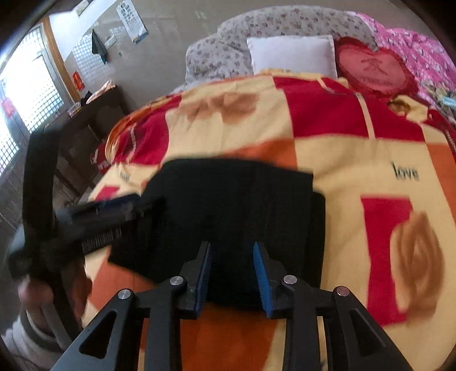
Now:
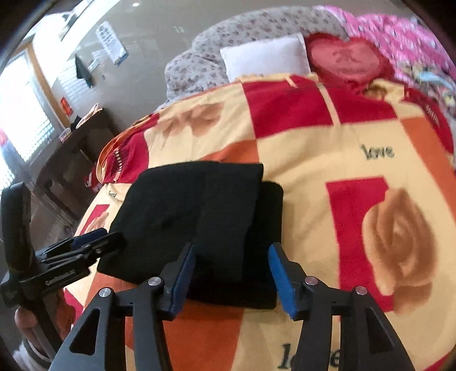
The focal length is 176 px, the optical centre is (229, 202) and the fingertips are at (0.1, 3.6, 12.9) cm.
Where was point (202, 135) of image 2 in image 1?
[235, 125]
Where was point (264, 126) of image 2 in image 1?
[303, 127]
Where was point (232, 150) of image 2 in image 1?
[269, 148]
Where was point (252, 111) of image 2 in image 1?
[290, 108]
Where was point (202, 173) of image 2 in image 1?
[245, 173]
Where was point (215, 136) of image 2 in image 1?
[249, 129]
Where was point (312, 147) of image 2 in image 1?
[348, 157]
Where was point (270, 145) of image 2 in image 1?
[309, 148]
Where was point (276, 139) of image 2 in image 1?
[315, 143]
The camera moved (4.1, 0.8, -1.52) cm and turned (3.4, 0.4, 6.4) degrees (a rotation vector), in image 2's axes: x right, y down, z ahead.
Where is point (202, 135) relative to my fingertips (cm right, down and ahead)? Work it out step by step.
Same point in image 1: (235, 125)
Lens distortion: small
Corrected for the turn = (235, 125) rotated by (-3.4, -0.4, -6.4) degrees = (226, 137)
Parallax in x = 226 − 202 = 24 px
Pixels from centre = 226 − 229 = -3 px
Depth = (focal length × move right − pixels from centre × move ahead) ÷ parallax = (176 × 4.1 − (-3) × (-1.52)) ÷ 24 = (721.6 − 4.56) ÷ 24 = 717.04 ÷ 24 = 29.9 cm
Right of the camera ≈ -4.8 cm
Down from the camera ≈ -12.2 cm
Offset = (right, down, depth) − fingertips = (-4.8, -12.2, 29.9) − (0.1, 3.6, 12.9) = (-4.9, -15.8, 17.0) cm
Between the fingers? no
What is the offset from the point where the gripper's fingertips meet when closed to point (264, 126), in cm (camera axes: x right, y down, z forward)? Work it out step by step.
Same point in image 1: (303, 127)
Lens distortion: too large to triangulate
Depth by eye ≈ 24.6 cm
Right of the camera ≈ 5.4 cm
Down from the camera ≈ -11.5 cm
Offset = (right, down, depth) − fingertips = (5.4, -11.5, 24.6) − (0.1, 3.6, 12.9) = (5.3, -15.1, 11.7) cm
Between the fingers? no
